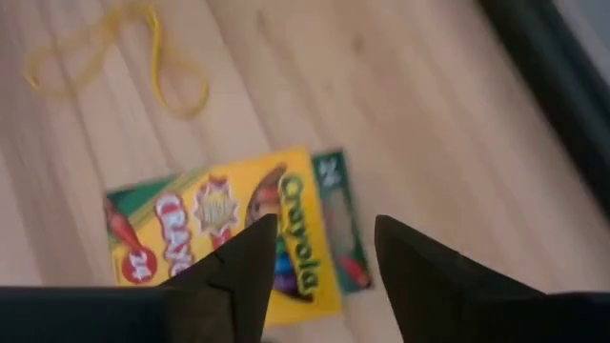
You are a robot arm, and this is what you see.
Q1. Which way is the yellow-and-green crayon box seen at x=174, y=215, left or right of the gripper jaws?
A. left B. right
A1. A

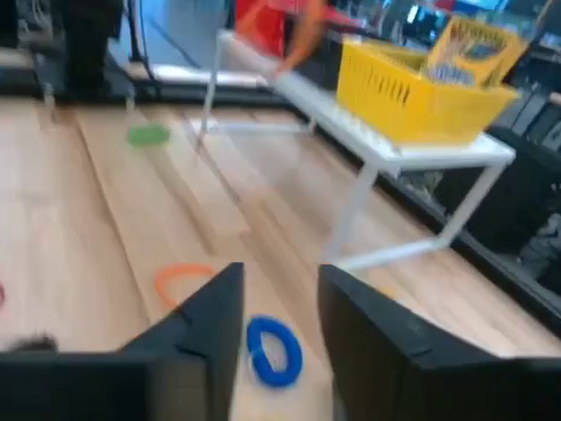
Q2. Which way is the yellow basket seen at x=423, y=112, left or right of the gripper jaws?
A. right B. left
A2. A

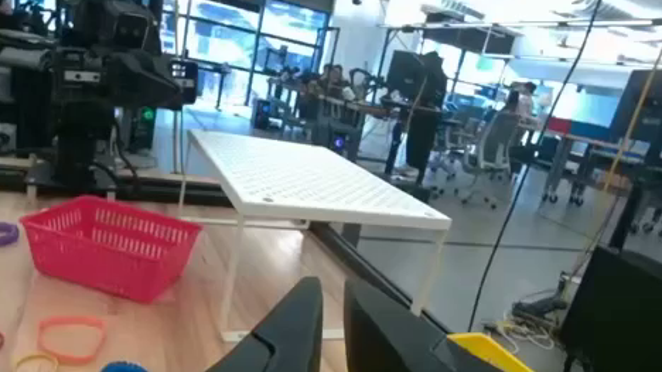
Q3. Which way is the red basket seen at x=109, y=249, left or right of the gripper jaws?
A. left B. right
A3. A

